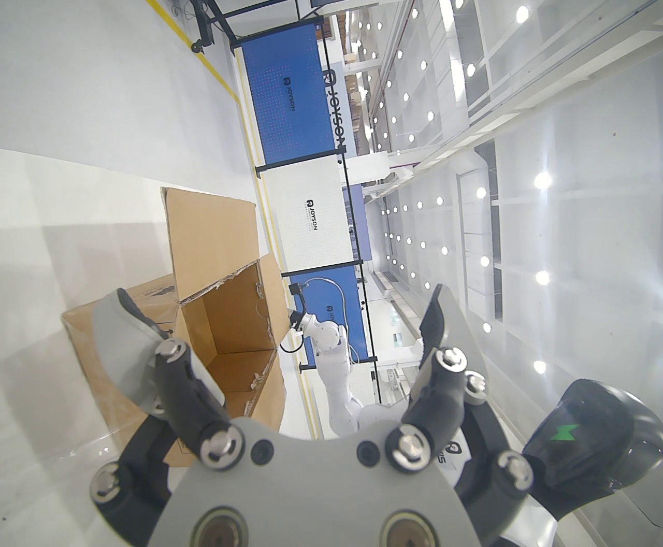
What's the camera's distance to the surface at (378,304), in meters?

7.29m

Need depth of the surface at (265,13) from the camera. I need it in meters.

2.25m

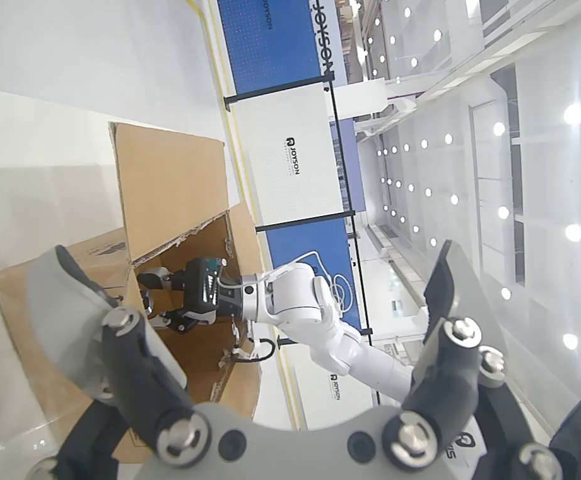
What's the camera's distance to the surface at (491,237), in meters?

5.24m

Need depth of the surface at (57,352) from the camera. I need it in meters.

0.08m

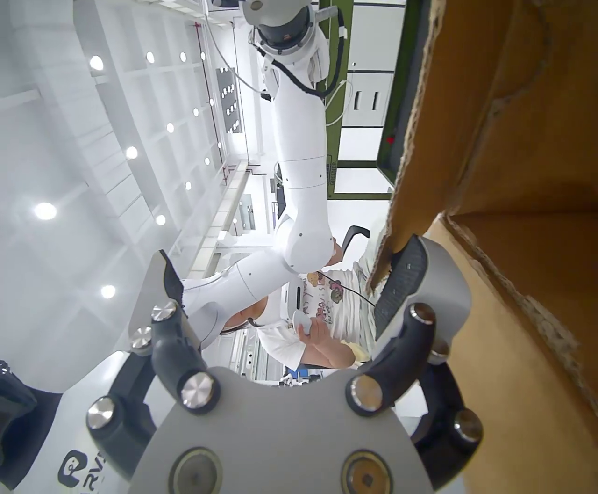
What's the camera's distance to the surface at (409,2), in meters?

0.64m

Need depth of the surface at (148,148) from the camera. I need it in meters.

4.78m

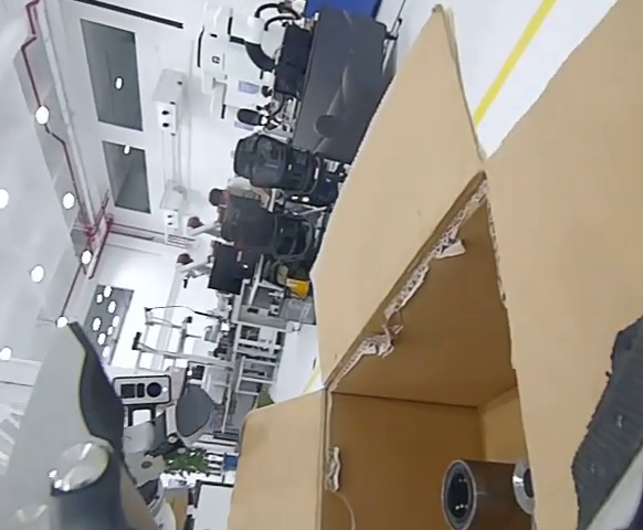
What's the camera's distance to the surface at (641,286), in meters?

0.12m

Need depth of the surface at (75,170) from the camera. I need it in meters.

7.72m

